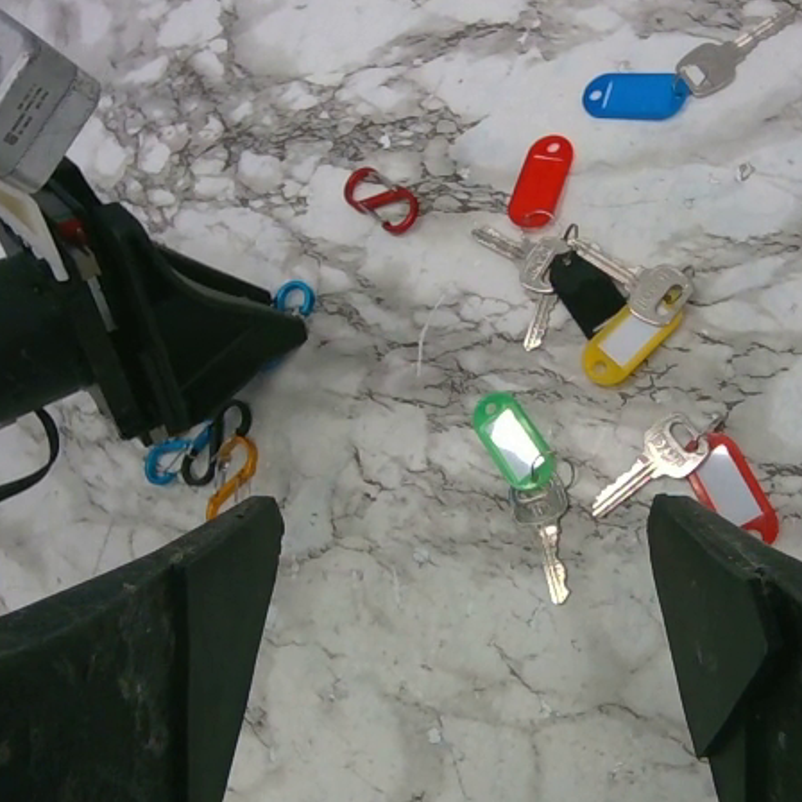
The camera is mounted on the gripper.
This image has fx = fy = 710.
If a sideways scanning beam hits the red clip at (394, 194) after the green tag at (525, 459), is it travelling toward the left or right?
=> Left
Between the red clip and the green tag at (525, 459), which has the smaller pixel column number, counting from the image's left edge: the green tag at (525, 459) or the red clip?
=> The red clip
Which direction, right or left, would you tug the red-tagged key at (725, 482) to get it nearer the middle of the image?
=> Left
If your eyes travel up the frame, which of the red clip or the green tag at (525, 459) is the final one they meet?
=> The red clip
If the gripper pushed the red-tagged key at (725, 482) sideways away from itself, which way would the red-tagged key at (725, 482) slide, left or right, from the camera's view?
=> Right
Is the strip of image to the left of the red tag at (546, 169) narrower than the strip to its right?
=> No
